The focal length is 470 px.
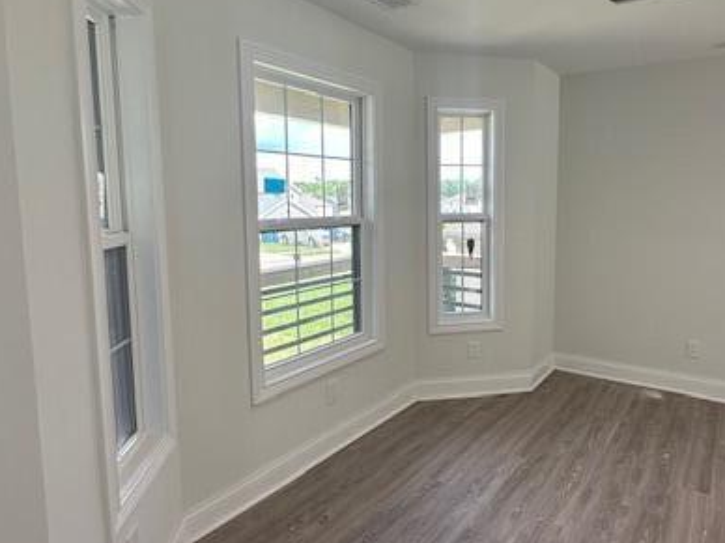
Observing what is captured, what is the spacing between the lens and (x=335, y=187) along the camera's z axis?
302 cm

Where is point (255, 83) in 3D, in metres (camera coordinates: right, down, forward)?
(-0.52, -0.96, 2.45)

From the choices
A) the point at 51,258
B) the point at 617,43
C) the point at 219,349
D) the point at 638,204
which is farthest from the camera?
the point at 638,204

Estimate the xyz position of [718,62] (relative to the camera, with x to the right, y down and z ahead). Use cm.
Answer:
(259, -153, 300)

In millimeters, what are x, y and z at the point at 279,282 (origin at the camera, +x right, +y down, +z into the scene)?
(-434, 50, 2767)

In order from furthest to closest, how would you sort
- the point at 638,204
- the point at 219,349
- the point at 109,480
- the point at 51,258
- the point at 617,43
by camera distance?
1. the point at 638,204
2. the point at 617,43
3. the point at 219,349
4. the point at 109,480
5. the point at 51,258

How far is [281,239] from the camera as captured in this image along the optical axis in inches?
108

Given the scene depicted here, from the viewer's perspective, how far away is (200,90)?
7.14 feet

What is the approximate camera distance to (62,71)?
1.38 meters

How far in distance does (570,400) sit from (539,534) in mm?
1580

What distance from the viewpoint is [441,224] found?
3562 millimetres

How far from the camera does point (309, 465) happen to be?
2.88 meters

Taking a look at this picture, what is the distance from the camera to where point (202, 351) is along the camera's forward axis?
2.31m

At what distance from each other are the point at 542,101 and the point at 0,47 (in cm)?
336

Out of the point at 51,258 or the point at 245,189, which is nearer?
the point at 51,258

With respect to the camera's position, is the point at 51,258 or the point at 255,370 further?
the point at 255,370

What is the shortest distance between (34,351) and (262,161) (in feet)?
5.07

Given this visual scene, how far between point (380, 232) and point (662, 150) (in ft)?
7.63

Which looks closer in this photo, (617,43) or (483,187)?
(617,43)

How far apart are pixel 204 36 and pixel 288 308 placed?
143 cm

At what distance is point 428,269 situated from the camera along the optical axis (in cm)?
354

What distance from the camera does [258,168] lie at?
2559 millimetres

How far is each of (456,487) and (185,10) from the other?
2.63 m
